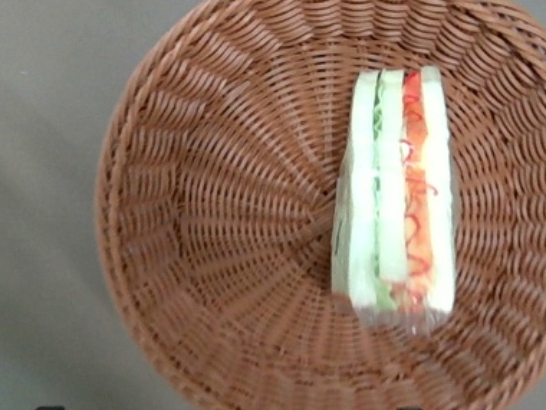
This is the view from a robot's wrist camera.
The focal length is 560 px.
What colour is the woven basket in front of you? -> The woven basket is brown.
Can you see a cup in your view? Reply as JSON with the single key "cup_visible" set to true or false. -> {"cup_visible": false}
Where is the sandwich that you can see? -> The sandwich is in the basket.
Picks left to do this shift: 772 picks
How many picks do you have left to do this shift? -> I have 772 picks left to do this shift.
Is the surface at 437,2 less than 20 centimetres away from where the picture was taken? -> no
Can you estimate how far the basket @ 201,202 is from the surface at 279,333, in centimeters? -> 10.3 centimetres
